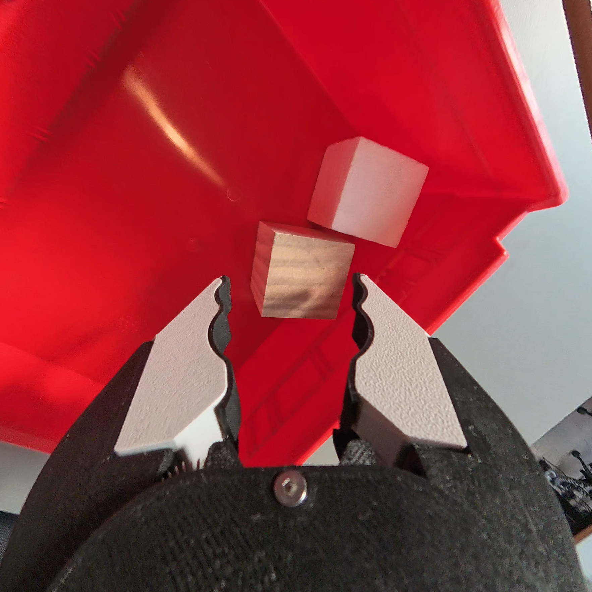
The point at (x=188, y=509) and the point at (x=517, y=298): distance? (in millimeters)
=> Estimated: 354 millimeters.
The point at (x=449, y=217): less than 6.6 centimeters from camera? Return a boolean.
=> false
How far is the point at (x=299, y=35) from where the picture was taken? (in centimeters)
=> About 15.2 centimeters.
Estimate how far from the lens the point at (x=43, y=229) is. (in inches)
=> Estimated at 6.4 inches.
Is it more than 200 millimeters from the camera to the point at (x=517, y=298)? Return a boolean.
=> true
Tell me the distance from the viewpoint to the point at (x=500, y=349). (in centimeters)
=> Roughly 31.5 centimeters from the viewpoint.
